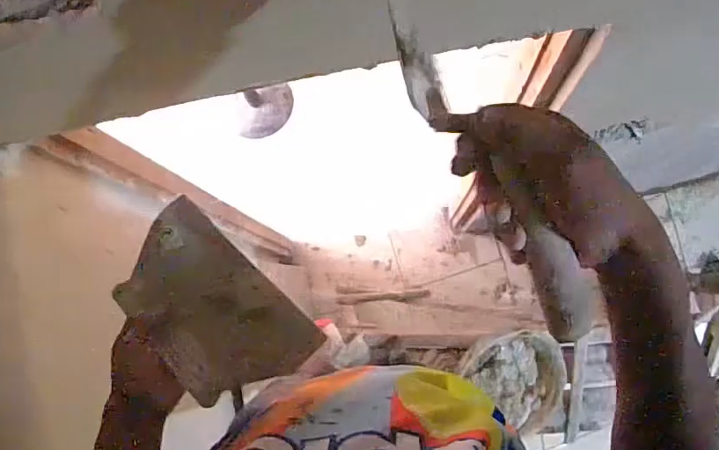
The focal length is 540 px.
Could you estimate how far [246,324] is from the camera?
49.5cm

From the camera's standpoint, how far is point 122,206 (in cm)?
93.0

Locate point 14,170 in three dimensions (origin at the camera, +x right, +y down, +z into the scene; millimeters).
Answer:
(-485, -69, 654)

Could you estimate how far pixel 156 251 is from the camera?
1.728ft

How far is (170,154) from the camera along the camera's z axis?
2.272 m

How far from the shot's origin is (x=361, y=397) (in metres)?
0.439

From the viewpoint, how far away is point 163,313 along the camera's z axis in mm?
486

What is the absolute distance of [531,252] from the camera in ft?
1.057

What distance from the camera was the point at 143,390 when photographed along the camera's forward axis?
471 mm

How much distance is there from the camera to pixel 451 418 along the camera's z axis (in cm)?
42.9
